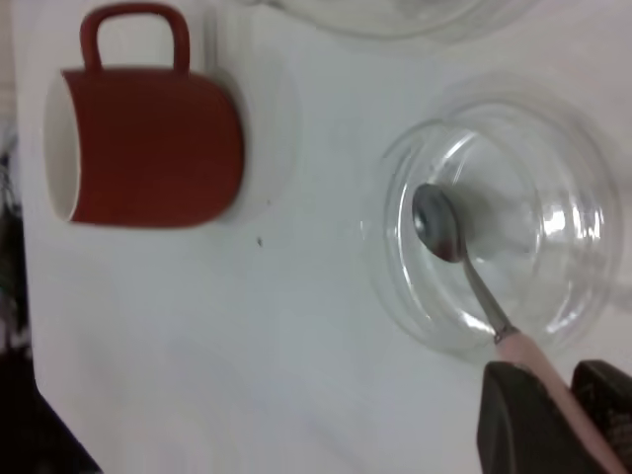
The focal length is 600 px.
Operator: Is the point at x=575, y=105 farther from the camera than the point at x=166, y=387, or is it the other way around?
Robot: The point at x=166, y=387
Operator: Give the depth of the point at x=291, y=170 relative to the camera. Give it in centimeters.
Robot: 29.6 cm
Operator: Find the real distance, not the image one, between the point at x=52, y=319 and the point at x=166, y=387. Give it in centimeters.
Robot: 38.0 cm
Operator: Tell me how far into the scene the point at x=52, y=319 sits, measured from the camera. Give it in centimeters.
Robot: 77.3 cm
